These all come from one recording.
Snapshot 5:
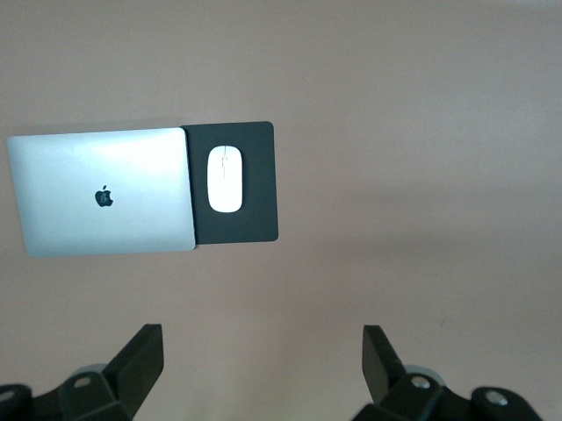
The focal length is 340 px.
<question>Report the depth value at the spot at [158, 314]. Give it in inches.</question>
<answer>24.8 inches</answer>
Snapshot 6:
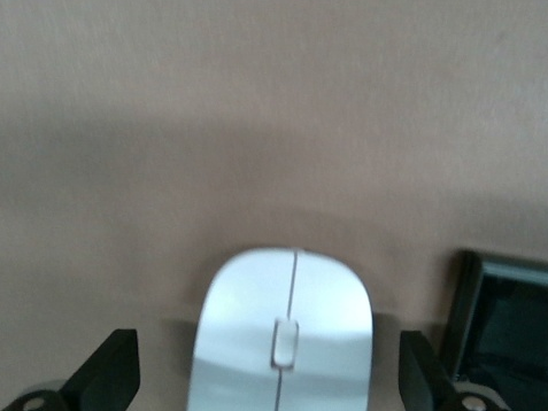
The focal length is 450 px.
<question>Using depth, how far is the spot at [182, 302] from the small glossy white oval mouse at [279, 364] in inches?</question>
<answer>1.7 inches</answer>
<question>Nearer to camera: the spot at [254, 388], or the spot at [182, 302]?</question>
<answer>the spot at [254, 388]</answer>
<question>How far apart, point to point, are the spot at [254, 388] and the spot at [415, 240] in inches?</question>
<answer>2.7 inches</answer>
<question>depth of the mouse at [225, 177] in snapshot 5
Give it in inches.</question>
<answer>22.7 inches</answer>
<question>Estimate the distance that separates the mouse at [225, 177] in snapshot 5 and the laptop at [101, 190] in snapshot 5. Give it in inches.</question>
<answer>8.5 inches</answer>
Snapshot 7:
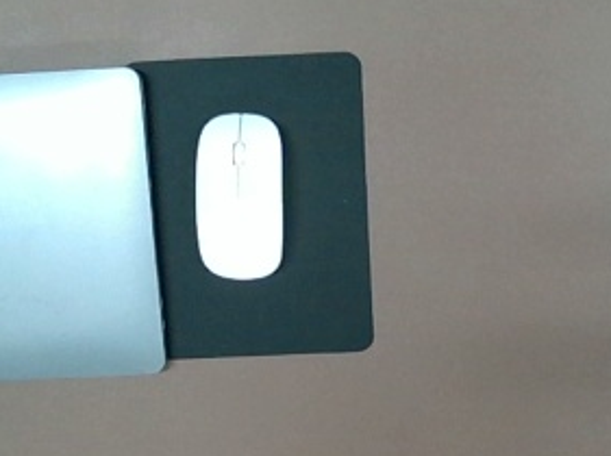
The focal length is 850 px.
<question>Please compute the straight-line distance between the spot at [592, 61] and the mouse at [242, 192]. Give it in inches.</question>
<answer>10.0 inches</answer>
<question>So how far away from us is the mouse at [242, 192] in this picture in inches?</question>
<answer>22.8 inches</answer>
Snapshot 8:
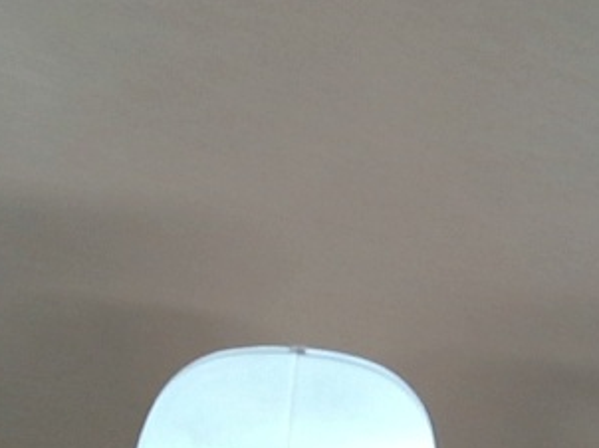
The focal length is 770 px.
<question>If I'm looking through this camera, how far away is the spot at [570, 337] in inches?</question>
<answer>9.2 inches</answer>
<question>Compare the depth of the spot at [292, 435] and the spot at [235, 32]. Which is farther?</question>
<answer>the spot at [235, 32]</answer>
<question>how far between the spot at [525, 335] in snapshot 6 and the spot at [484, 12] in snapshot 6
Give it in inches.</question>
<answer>4.0 inches</answer>
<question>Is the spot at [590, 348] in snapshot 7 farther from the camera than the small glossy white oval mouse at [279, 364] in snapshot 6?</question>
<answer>yes</answer>
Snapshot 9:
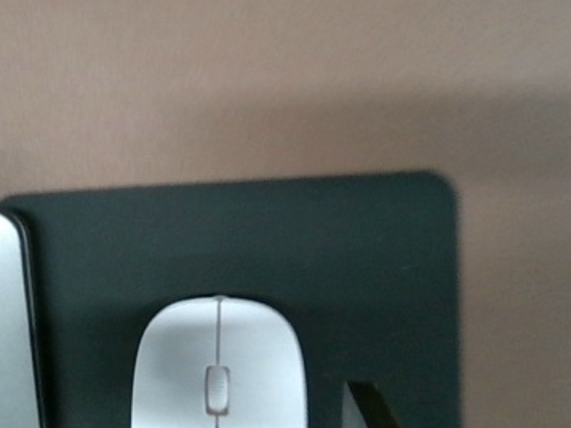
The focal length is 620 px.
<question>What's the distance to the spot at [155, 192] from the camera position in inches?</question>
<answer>8.4 inches</answer>
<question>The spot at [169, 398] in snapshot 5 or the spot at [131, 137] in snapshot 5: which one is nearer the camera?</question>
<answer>the spot at [131, 137] in snapshot 5</answer>
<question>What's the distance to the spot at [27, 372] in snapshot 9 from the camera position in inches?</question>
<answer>8.2 inches</answer>
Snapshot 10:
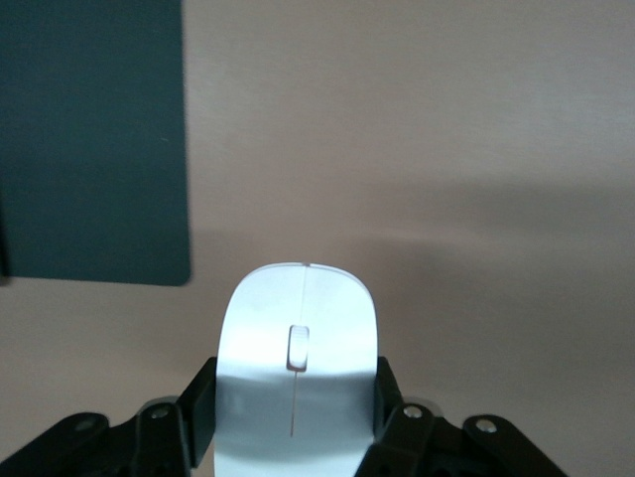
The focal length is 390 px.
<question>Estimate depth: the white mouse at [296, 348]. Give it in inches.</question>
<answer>5.3 inches</answer>
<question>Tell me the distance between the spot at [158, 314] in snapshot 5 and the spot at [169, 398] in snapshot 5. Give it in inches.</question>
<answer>6.9 inches</answer>
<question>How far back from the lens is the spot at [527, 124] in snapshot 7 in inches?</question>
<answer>22.4 inches</answer>
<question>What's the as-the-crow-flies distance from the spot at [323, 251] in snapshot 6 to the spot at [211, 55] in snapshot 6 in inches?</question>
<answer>2.9 inches</answer>
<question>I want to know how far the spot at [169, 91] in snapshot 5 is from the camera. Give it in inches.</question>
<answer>22.3 inches</answer>
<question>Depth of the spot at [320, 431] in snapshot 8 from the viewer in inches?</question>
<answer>5.2 inches</answer>
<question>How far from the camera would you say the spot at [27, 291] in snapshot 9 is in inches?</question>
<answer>8.1 inches</answer>
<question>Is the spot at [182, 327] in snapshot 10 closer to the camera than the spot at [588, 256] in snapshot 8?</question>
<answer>no</answer>
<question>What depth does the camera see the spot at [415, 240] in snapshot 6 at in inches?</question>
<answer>5.7 inches</answer>
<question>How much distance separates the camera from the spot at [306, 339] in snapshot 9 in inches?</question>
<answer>8.8 inches</answer>
